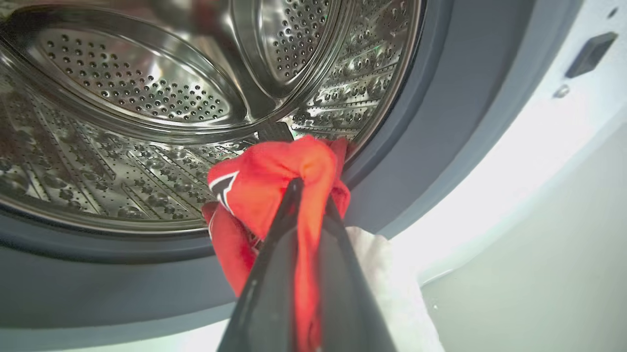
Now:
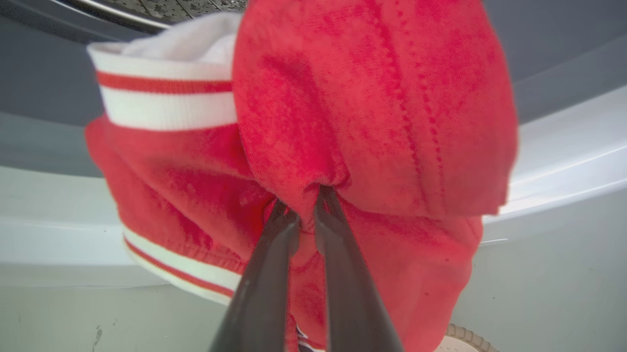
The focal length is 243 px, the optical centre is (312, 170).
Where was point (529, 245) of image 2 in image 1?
[473, 259]
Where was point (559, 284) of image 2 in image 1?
[504, 284]
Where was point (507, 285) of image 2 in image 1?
[465, 297]
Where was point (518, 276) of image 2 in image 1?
[471, 287]
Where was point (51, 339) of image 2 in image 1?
out of view
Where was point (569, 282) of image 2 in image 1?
[511, 280]
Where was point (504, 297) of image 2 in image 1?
[466, 308]
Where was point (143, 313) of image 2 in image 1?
out of view
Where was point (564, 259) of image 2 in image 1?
[501, 263]
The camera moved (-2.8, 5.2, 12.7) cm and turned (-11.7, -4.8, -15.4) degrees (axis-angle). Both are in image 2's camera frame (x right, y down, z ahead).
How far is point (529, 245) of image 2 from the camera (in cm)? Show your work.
Same point in image 1: (473, 259)
Lens distortion: too large to triangulate
Estimated depth ≈ 39.8 cm
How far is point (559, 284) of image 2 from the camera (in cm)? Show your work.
Same point in image 1: (504, 284)
Lens distortion: too large to triangulate
Estimated depth ≈ 36.5 cm
